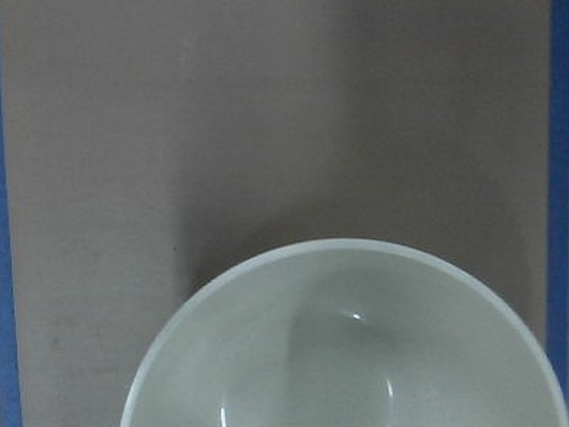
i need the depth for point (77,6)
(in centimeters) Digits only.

27.2

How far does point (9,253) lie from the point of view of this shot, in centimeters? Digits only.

27.4

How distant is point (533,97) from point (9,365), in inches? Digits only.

9.7

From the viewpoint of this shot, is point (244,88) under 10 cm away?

No.

